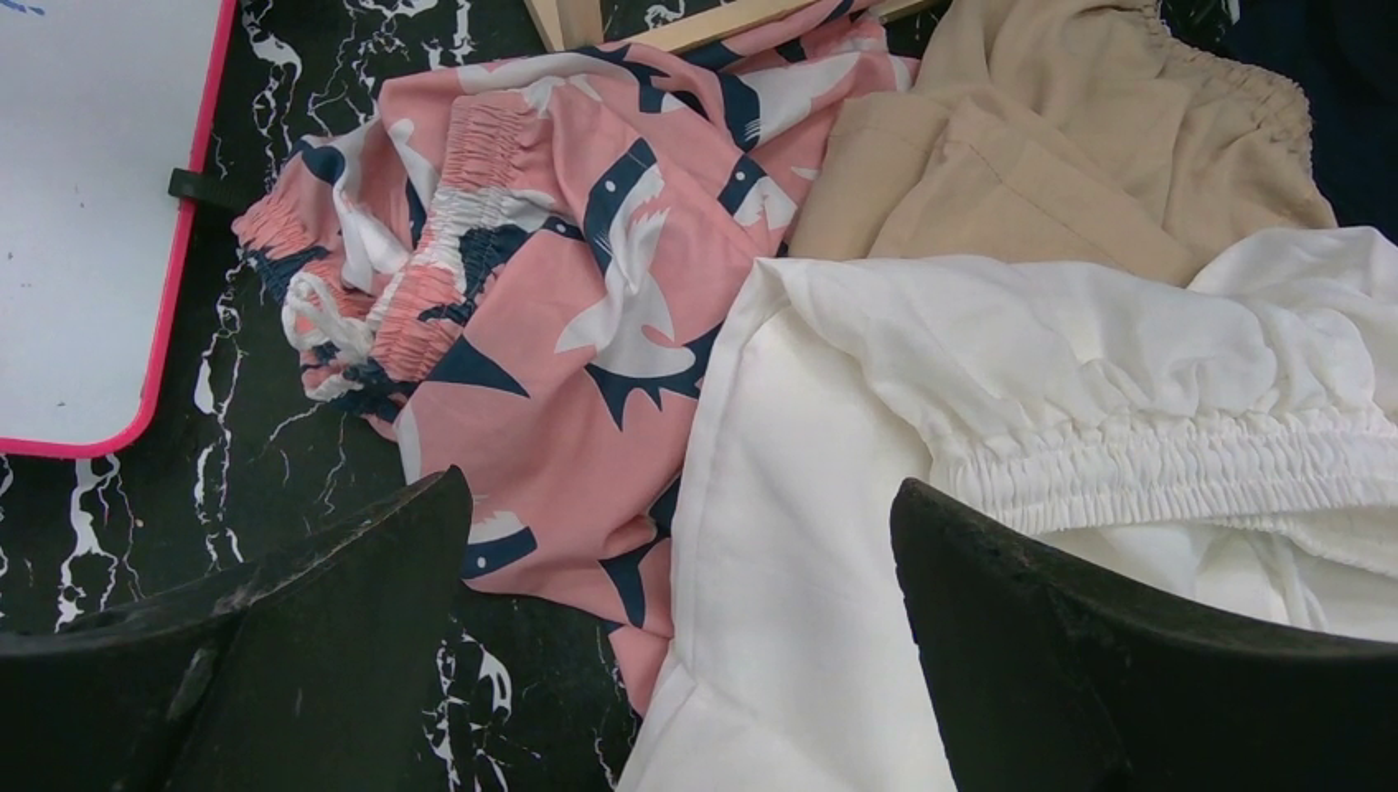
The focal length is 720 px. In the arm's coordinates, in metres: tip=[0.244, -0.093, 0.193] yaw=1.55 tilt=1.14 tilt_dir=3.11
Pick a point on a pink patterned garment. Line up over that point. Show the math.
Pink patterned garment: at (501, 246)
Spot straight below the gripper: (666, 539)
Offset right in the picture ≈ -0.069 m
Offset up in the picture ≈ 0.118 m
Picture right, in the arm's axes = (cos(yaw), sin(yaw)) = (cos(1.55), sin(1.55)) = (0.021, 1.000)
Picture up, in the arm's axes = (-sin(yaw), cos(yaw)) = (-1.000, 0.021)
Move = offset right × picture right + offset up × picture up = -0.069 × (0.021, 1.000) + 0.118 × (-1.000, 0.021) = (-0.119, -0.067) m
Target = tip + move = (0.244, -0.093) + (-0.119, -0.067) = (0.125, -0.160) m
Distance to move = √((-0.119)² + (-0.067)²) = 0.137 m
Lined up to begin with (within 0.02 m)? 0.137 ≥ 0.02, so no
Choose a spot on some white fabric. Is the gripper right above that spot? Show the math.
White fabric: at (1158, 416)
Spot straight below the gripper: (666, 539)
Offset right in the picture ≈ 0.176 m
Offset up in the picture ≈ 0.041 m
Picture right, in the arm's axes = (cos(yaw), sin(yaw)) = (cos(1.55), sin(1.55)) = (0.021, 1.000)
Picture up, in the arm's axes = (-sin(yaw), cos(yaw)) = (-1.000, 0.021)
Move = offset right × picture right + offset up × picture up = 0.176 × (0.021, 1.000) + 0.041 × (-1.000, 0.021) = (-0.037, 0.177) m
Target = tip + move = (0.244, -0.093) + (-0.037, 0.177) = (0.207, 0.084) m
Distance to move = √((-0.037)² + 0.177²) = 0.181 m
Lined up (within 0.02 m)? 0.181 ≥ 0.02, so no
